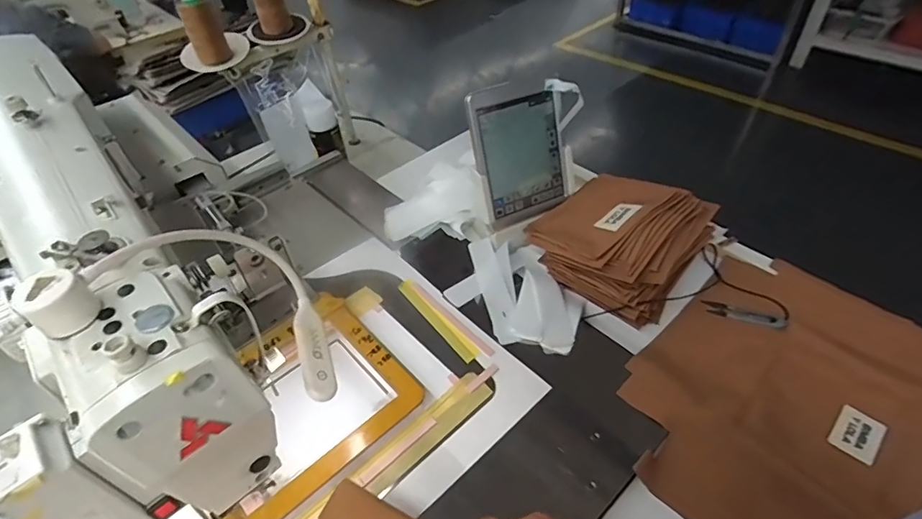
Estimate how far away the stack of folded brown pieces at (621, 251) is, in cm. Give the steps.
Endpoints: (525, 228), (662, 312)
Real size ≈ 23.8 cm
Size in the image = √((662 − 525)² + (312 − 228)²) = 161 px
Focal length ≈ 480 px
Distance from the camera = focal length × real size ÷ size in the image = 480 × 23.8 ÷ 161 = 71.0 cm
